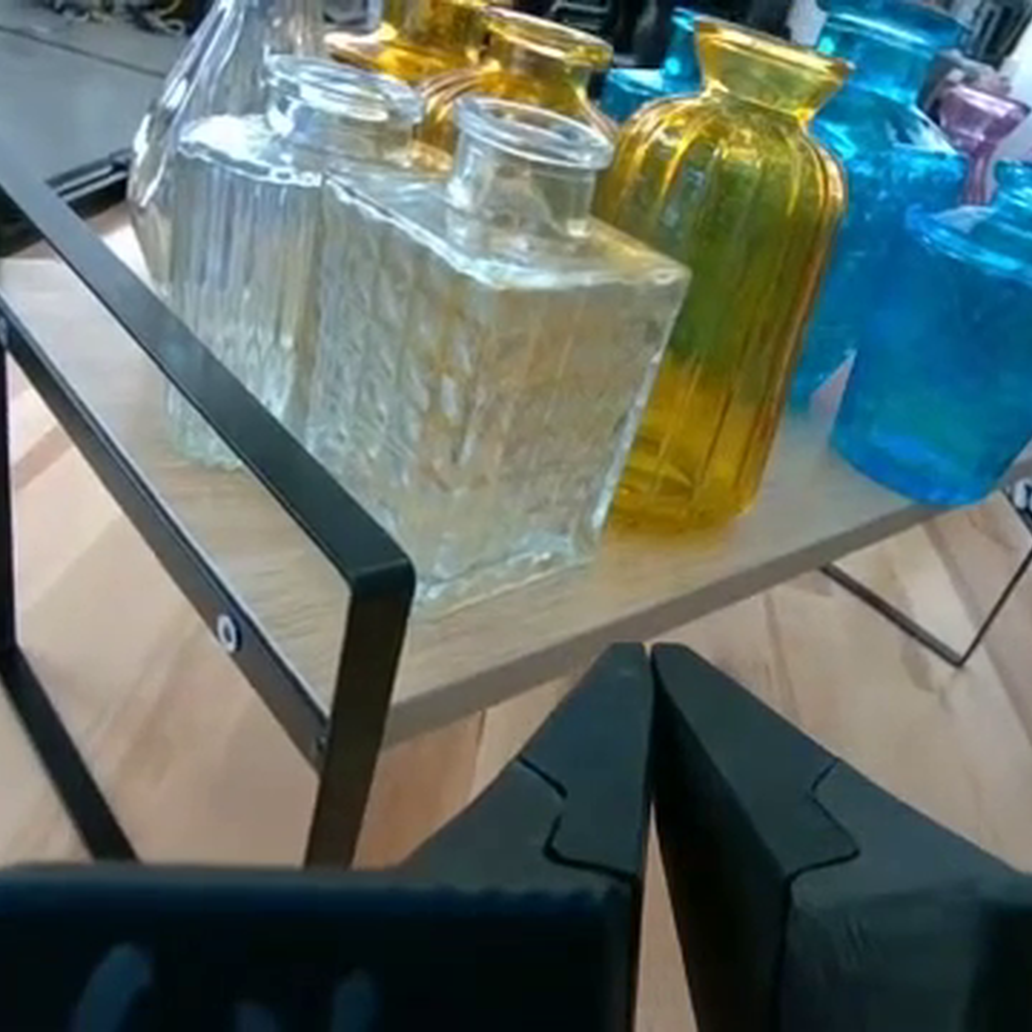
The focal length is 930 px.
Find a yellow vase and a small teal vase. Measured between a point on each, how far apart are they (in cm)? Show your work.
Yellow vase: pixel (546, 58), depth ≈ 21.5 cm
Small teal vase: pixel (999, 302), depth ≈ 26.4 cm
Gap across the image ≈ 13.6 cm
Depth gap = 26.4 - 21.5 = 4.9 cm
Distance = sqrt(gap across the image^2 + depth gap^2) = sqrt(13.6^2 + 4.9^2) = 14.5 cm
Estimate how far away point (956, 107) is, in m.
0.383
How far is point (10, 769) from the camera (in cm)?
29.3
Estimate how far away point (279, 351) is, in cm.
18.6
